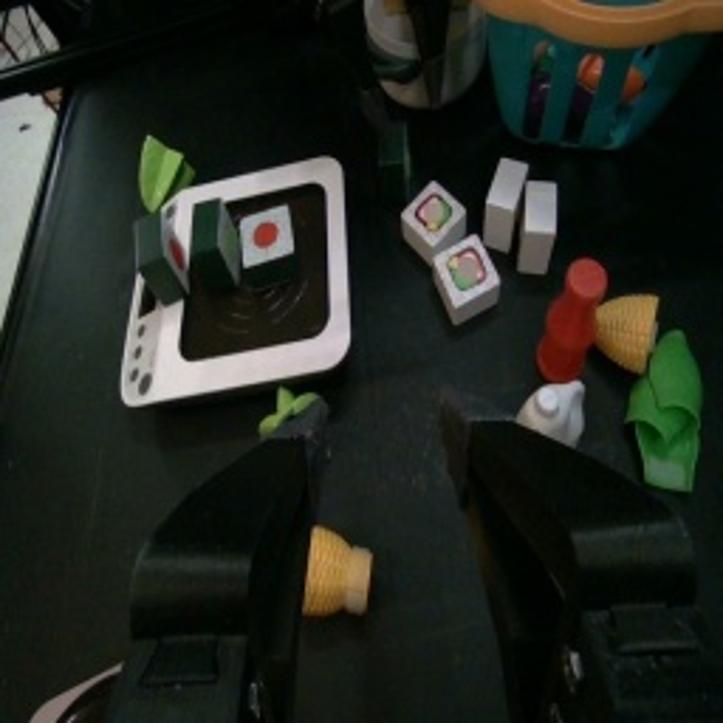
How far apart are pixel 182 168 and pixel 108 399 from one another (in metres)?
0.193

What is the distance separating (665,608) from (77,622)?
350mm

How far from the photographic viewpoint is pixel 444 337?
13.48 inches

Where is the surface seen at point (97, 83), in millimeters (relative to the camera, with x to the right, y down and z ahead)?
(-345, -268, 568)

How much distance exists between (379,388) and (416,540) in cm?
8.9

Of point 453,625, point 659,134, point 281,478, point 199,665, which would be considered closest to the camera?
point 199,665

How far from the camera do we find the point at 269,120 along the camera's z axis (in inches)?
18.98

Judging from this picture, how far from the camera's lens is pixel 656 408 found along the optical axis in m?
0.274

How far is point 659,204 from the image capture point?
1.184 feet

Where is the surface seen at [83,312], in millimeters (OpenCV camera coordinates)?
(-263, -33, 413)

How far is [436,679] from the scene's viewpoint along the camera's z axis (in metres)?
0.252

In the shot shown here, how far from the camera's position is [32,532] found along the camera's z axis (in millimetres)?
329

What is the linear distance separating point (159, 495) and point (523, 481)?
309mm

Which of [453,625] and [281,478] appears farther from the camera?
[453,625]

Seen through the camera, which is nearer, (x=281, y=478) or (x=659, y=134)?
(x=281, y=478)

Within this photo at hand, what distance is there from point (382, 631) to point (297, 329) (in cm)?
16.9

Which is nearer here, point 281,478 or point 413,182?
point 281,478

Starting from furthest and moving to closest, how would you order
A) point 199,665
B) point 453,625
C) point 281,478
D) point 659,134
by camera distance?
1. point 659,134
2. point 453,625
3. point 281,478
4. point 199,665

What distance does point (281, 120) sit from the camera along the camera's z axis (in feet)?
1.571

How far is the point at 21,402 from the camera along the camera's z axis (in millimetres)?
380

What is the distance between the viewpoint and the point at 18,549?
325 mm

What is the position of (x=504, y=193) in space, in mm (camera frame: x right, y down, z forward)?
(109, -96, 343)

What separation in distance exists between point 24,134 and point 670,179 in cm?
204.6
